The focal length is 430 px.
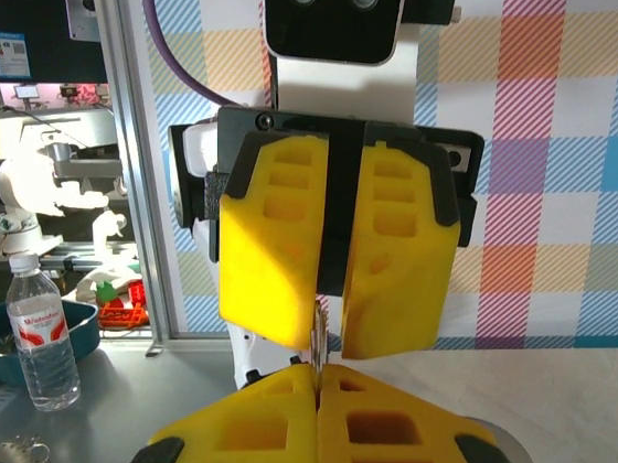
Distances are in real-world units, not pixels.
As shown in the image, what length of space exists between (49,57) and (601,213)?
948mm

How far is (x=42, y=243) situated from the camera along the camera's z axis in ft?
3.929

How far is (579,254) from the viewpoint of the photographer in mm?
714

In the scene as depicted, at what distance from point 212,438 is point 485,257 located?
728 millimetres

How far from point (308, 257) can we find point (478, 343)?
0.775 meters

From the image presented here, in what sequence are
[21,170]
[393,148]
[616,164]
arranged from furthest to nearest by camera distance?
[21,170], [616,164], [393,148]

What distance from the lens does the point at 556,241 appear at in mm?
709

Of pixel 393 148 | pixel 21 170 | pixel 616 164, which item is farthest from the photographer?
pixel 21 170

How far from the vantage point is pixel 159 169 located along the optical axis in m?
0.708

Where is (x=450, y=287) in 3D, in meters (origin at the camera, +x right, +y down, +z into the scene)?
(0.244, 0.096, 0.744)

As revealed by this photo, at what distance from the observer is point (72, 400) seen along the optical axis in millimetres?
631

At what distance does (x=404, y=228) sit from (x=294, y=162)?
3.7 centimetres

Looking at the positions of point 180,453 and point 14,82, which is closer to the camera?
point 180,453

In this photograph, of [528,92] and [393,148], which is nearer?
[393,148]

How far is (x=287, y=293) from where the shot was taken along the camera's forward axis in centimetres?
8.8

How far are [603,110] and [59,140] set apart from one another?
95.8 cm

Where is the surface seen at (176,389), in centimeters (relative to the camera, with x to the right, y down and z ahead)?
(-20.0, 23.8, 65.2)

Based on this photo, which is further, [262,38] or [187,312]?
[187,312]

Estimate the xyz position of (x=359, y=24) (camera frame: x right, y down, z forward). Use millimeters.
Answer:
(16, -65, 135)

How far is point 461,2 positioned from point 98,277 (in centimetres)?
86.2

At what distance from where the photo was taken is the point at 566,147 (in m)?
0.659

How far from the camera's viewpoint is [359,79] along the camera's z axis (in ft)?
0.649

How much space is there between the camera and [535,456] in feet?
1.662
